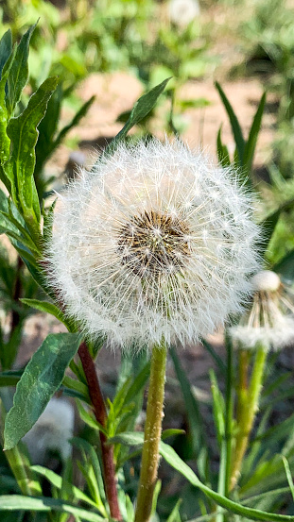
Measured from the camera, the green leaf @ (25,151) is 21cm away.
